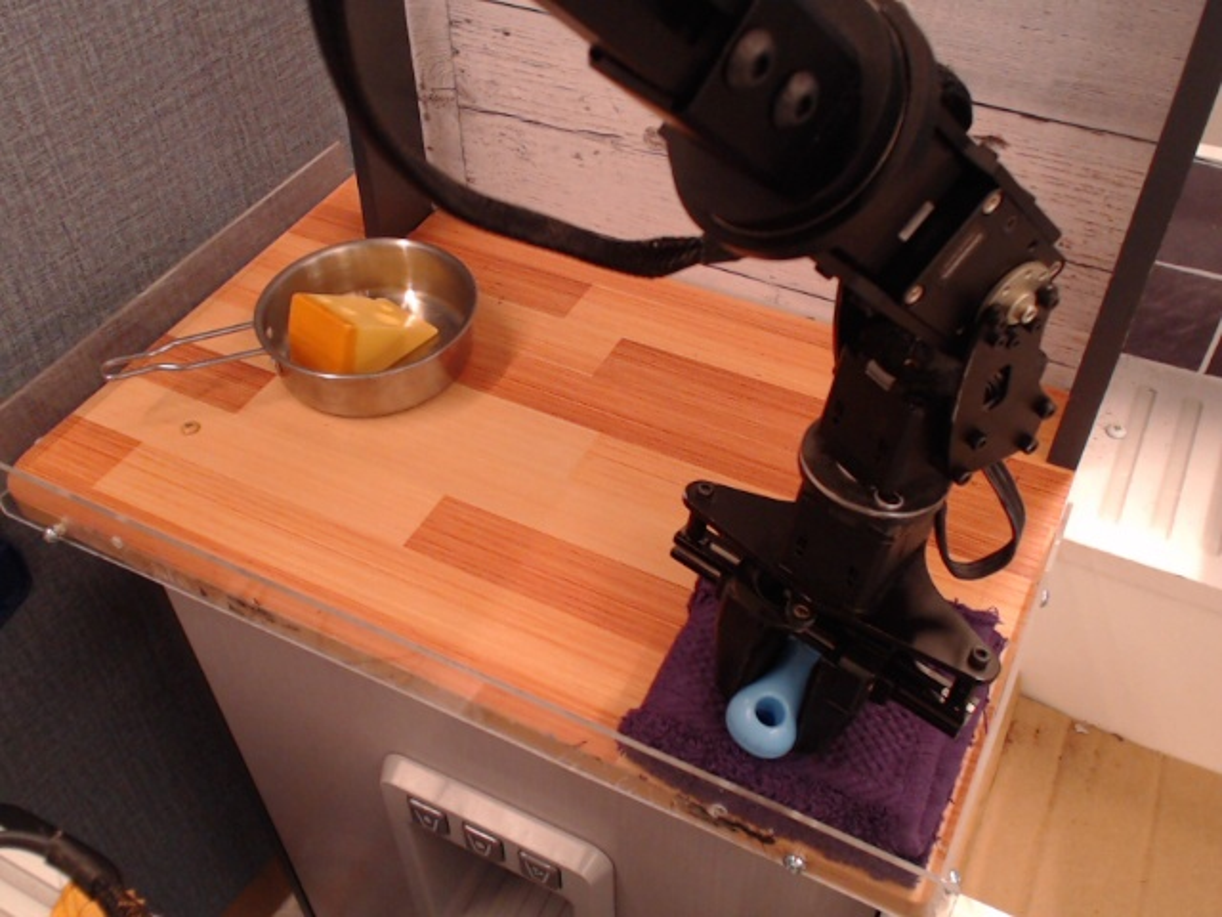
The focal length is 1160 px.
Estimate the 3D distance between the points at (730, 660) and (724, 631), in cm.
1.2
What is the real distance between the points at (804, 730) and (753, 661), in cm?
2.6
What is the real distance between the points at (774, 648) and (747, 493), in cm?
5.7
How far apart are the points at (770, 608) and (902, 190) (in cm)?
17.7
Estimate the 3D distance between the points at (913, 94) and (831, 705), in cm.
20.2
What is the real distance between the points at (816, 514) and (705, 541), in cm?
5.7
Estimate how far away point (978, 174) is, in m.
0.230
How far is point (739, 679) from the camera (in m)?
0.366
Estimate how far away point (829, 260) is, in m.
0.222
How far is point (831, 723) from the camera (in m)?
0.346
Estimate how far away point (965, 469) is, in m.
0.286
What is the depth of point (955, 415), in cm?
26.6
